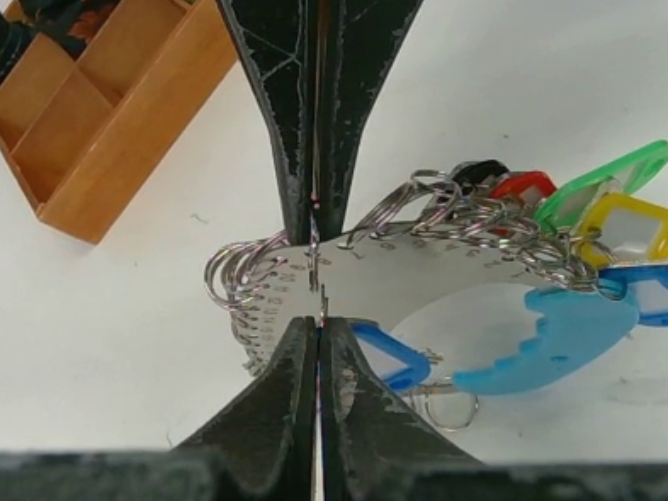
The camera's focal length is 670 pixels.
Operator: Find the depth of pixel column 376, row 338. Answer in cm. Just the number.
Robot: 17.4
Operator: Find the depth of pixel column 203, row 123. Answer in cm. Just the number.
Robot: 45.3
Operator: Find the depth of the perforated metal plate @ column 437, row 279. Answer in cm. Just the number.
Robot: 16.0
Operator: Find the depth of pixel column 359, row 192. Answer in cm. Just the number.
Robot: 35.8
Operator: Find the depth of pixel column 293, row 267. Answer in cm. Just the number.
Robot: 16.3
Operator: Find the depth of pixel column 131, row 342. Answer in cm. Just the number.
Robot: 41.8
